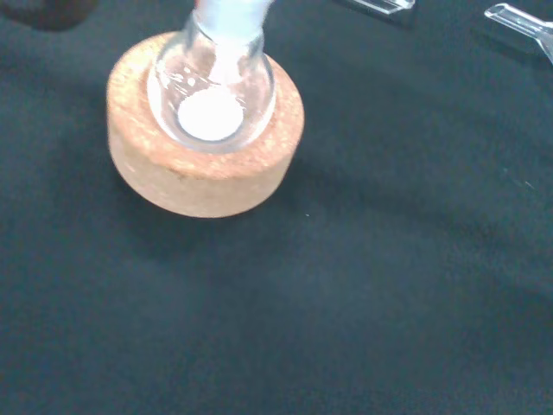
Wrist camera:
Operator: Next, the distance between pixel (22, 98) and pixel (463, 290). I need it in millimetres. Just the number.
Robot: 206
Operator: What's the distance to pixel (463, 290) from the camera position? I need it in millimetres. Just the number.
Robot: 232
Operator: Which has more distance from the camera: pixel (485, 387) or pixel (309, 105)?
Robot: pixel (309, 105)
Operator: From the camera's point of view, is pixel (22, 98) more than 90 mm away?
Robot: yes
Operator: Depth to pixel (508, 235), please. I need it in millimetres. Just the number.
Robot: 255
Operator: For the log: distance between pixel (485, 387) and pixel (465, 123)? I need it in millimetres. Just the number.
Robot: 142
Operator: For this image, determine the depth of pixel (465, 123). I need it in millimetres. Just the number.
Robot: 289
